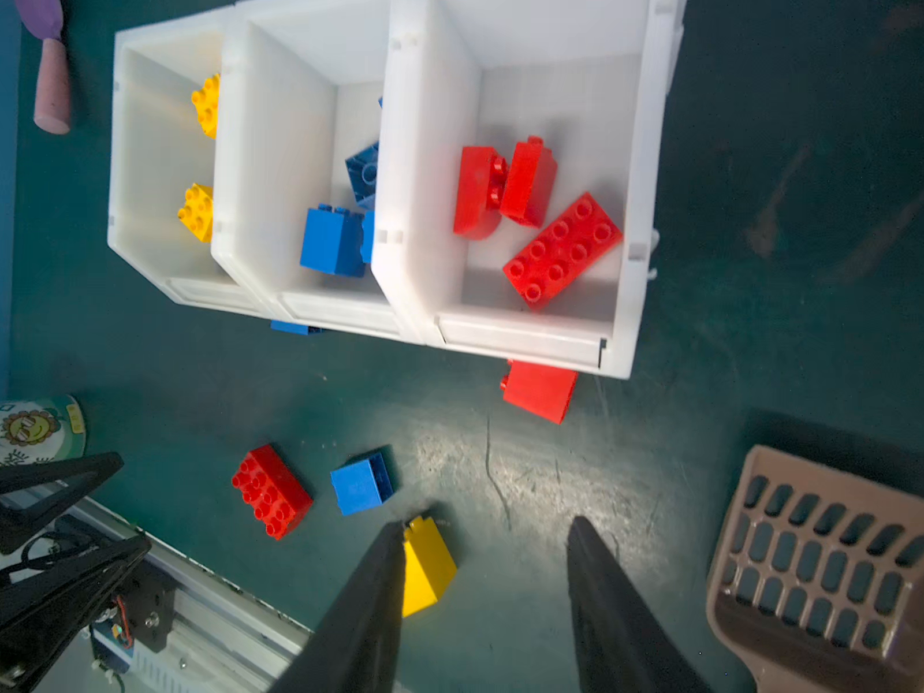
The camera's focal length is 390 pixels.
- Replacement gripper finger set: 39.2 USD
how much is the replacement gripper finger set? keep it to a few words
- 39.2 USD
- how far forward must the claw go to be level with the yellow brick at pixel column 430, row 564
- approximately 4.0 inches
- What is the lateral distance, with direction, from the gripper tips to the blue brick at pixel column 292, row 326?
- left: 5.5 inches
- In this picture, how far from the camera is the blue brick at pixel column 292, row 326?
- approximately 11.9 inches
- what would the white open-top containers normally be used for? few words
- storing and sorting small items
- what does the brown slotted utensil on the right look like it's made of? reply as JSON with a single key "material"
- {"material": "plastic"}
- How far to the left or right of where the gripper is pointing is the yellow brick at pixel column 430, row 564?
- left: 1.1 inches
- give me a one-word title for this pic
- Sorting
